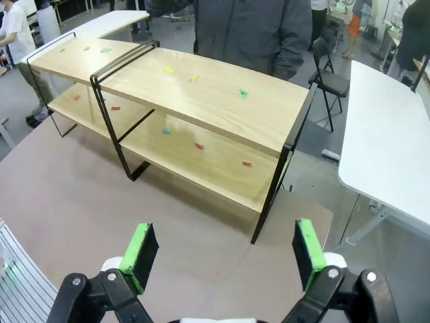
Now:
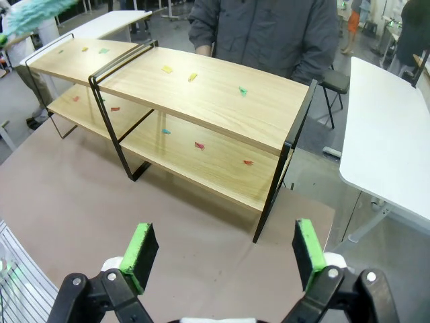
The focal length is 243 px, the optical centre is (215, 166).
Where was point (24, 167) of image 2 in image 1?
[23, 165]
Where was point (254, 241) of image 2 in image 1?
[252, 243]
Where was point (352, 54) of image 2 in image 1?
[352, 58]
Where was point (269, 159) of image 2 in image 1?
[268, 161]
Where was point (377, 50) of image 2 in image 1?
[377, 54]
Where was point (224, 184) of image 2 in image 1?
[223, 185]
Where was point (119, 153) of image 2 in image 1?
[118, 153]
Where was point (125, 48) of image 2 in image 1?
[127, 48]
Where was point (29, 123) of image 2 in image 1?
[28, 121]
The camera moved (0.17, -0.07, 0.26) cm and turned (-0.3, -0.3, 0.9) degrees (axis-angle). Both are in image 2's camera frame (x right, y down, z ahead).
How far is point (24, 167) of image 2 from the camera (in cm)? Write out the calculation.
In image 1: (23, 165)
Lens distortion: too large to triangulate
Depth ≈ 74.5 cm
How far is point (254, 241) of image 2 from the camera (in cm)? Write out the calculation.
In image 1: (252, 243)
Lens distortion: small
Corrected for the turn = (252, 243) rotated by (0.3, 0.3, -0.9) degrees = (254, 241)
Parallax in x = 254 - 254 = 0 px, too small to triangulate
Depth ≈ 59.8 cm
